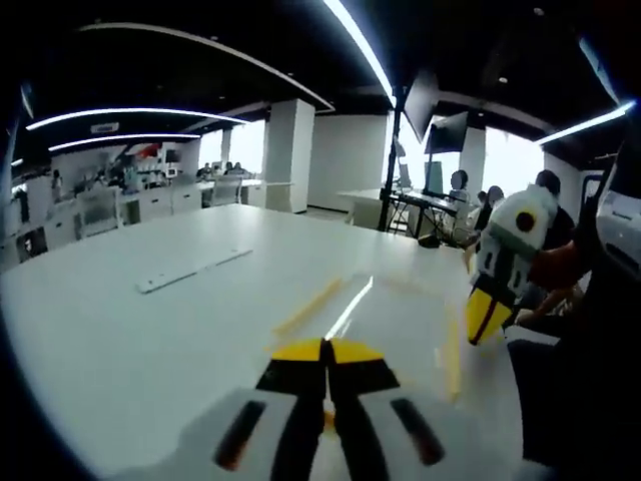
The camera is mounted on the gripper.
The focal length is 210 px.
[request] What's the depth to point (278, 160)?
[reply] 4.338 m
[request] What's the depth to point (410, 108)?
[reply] 0.639 m
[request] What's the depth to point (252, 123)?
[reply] 4.983 m
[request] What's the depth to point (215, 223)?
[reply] 0.713 m
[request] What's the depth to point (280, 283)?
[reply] 0.374 m
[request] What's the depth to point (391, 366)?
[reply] 0.206 m
